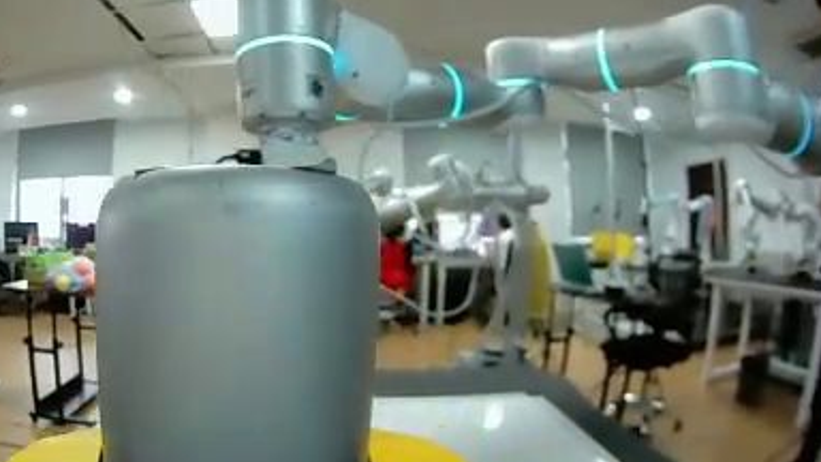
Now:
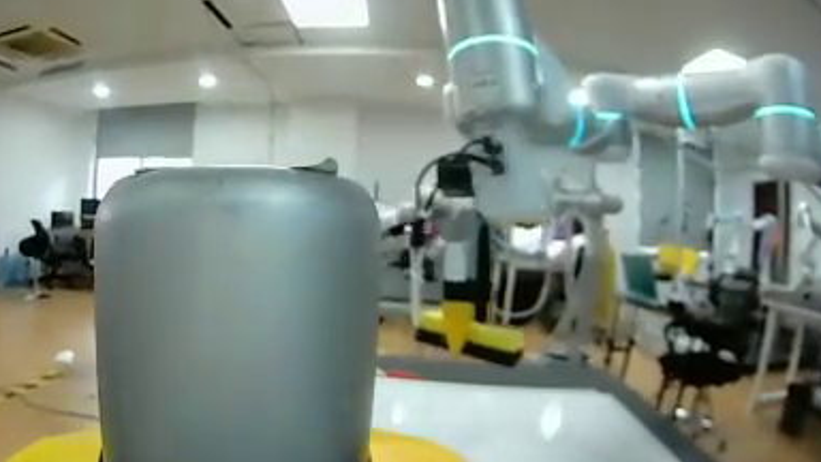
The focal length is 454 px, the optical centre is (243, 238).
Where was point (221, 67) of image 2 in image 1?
[136, 81]
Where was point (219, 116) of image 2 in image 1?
[137, 131]
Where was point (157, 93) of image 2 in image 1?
[74, 110]
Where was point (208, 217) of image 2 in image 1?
moved
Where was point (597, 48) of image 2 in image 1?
hidden
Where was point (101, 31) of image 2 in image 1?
[16, 48]
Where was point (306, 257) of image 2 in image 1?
moved
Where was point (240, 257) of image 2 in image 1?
moved
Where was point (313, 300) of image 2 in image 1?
moved
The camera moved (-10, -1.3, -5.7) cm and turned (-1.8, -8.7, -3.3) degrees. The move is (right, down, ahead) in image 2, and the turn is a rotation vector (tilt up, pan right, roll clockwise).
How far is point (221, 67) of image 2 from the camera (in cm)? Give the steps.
Same point in image 1: (136, 81)
Lens distortion: too large to triangulate
Depth ≈ 432.3 cm
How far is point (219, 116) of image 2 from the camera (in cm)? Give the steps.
Same point in image 1: (137, 131)
Lens distortion: small
Without the rotation = (137, 131) rotated by (1.8, 8.7, 3.3) degrees = (214, 114)
Shift in x = 214 - 219 = -5 px, too small to triangulate
Depth ≈ 534.0 cm
